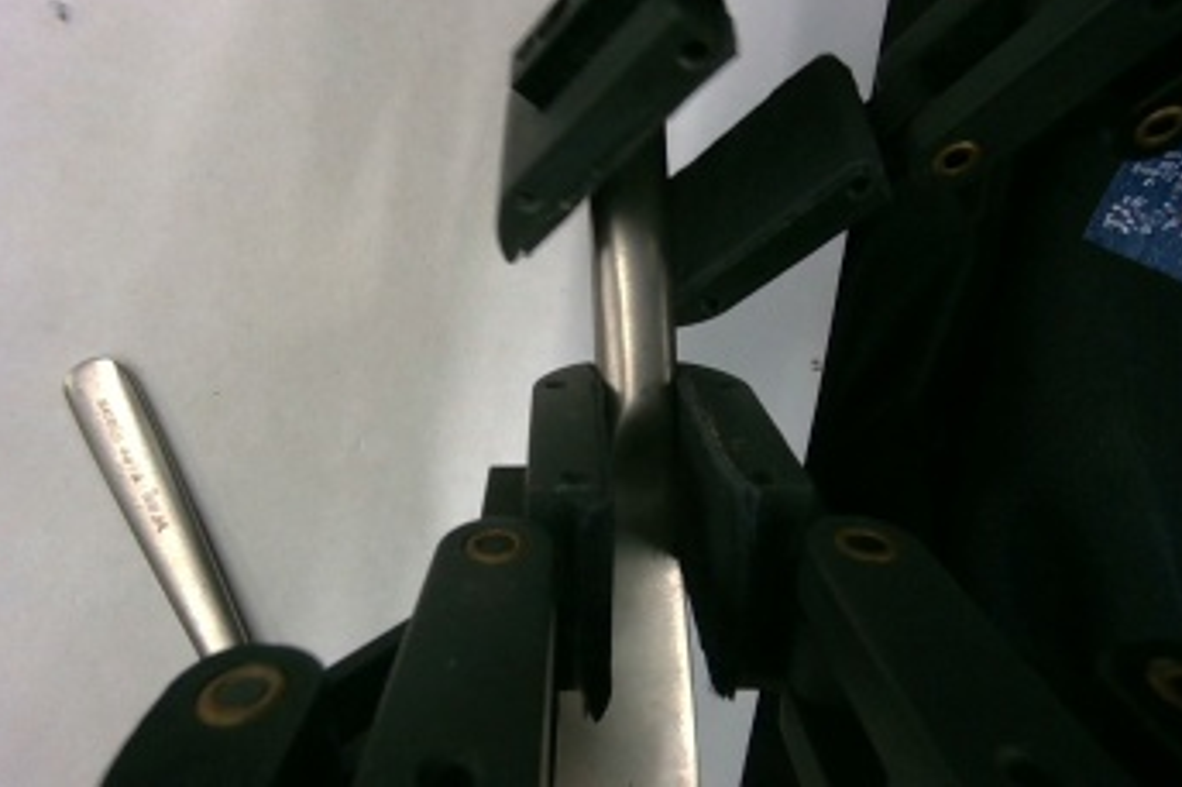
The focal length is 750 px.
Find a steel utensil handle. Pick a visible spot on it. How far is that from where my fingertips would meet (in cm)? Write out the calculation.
Where the fingertips would meet: pixel (636, 425), depth: about 11.4 cm
Steel utensil handle: pixel (104, 396), depth: about 15.4 cm
Ahead = object depth - fingertip depth = 15.4 - 11.4 = 4.0 cm
Right of the fingertips: about -10.7 cm
Down from the fingertips: about -0.3 cm
Distance = sqrt(ahead^2 + right^2 + down^2) = sqrt(4.0^2 + (-10.7)^2 + (-0.3)^2) = 11.4 cm
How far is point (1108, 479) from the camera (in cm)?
20.8
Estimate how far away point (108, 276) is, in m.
0.156
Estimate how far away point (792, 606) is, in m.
0.069
